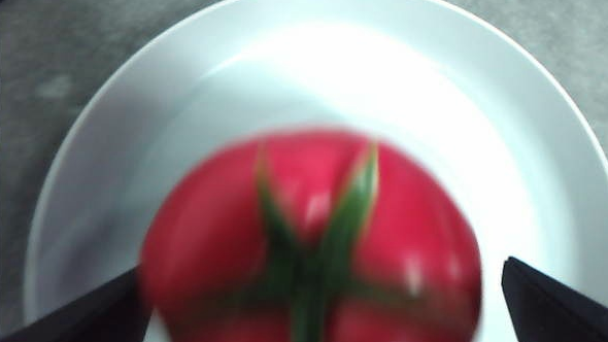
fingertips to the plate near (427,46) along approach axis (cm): 6.7
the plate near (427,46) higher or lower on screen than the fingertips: higher
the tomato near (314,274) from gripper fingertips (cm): 3.2
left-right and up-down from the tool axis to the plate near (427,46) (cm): 3.3 to the right and 5.0 up
